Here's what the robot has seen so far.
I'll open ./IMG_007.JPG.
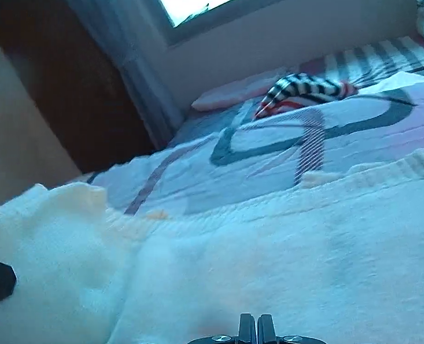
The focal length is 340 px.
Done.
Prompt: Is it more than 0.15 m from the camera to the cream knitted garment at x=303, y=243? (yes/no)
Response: yes

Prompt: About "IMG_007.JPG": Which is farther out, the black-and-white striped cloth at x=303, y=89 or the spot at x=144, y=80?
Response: The spot at x=144, y=80 is further away.

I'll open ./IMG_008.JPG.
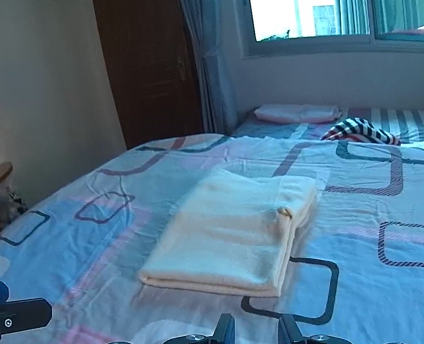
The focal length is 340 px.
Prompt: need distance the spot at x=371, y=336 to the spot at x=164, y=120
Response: Roughly 2.61 m in a straight line.

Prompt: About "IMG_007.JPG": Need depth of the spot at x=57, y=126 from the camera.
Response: Roughly 2.58 m from the viewpoint.

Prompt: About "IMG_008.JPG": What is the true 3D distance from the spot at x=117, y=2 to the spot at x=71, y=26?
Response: Somewhere around 0.42 m.

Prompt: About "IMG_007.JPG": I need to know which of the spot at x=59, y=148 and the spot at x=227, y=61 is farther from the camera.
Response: The spot at x=59, y=148 sits farther back.

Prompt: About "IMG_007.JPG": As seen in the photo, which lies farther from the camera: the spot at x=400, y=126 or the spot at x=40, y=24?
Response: The farther one is the spot at x=40, y=24.

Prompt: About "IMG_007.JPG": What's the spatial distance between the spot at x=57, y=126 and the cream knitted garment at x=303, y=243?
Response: Roughly 2.73 m in a straight line.

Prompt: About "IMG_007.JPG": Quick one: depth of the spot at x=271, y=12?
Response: That's 1.75 m.

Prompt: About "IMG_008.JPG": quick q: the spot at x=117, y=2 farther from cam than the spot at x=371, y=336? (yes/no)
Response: yes

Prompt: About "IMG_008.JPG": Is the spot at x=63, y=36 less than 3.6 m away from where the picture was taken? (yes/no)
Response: yes

